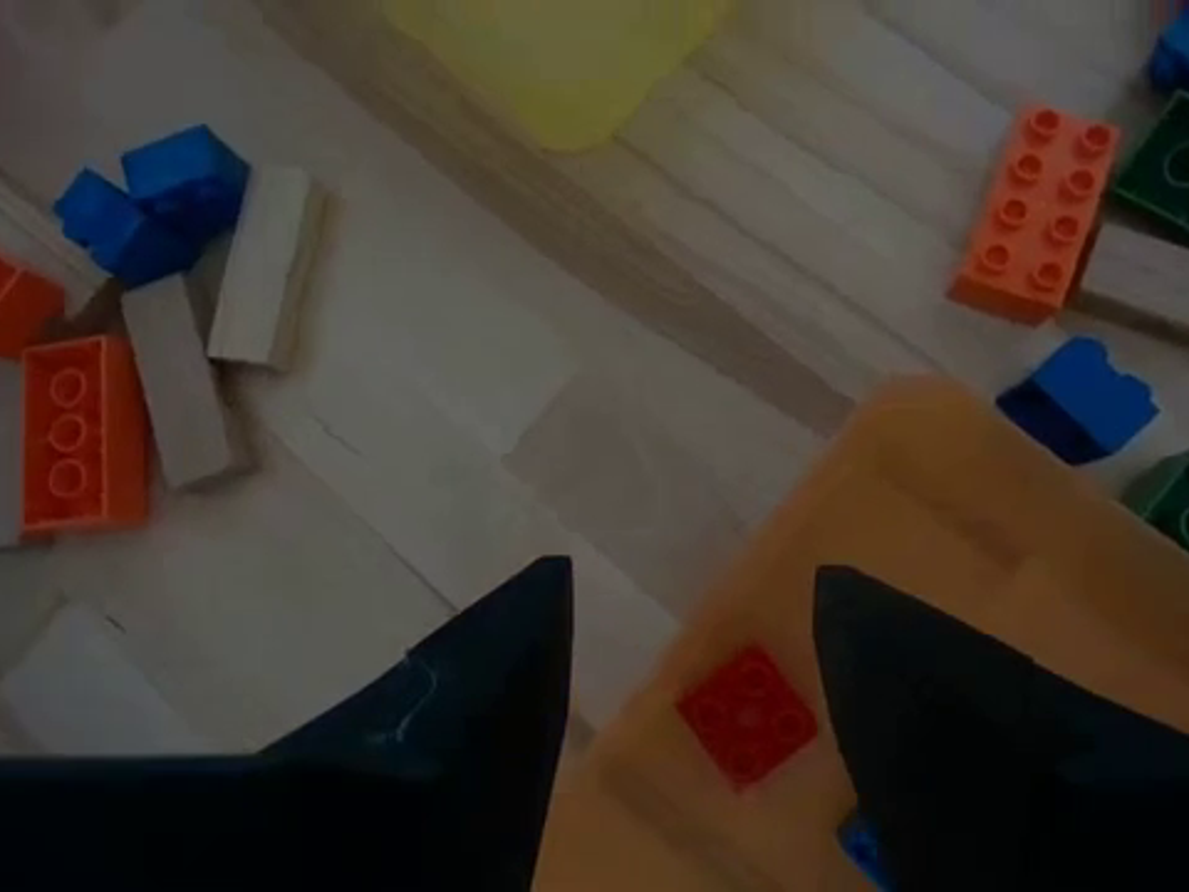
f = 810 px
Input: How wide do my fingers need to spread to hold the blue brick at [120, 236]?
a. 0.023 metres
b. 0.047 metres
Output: a. 0.023 metres
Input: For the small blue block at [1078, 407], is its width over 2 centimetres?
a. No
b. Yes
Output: b. Yes
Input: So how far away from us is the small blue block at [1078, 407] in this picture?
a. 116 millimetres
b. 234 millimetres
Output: b. 234 millimetres
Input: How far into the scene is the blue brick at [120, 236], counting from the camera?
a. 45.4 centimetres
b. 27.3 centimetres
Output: b. 27.3 centimetres
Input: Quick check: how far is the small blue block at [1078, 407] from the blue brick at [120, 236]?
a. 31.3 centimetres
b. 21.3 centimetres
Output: a. 31.3 centimetres
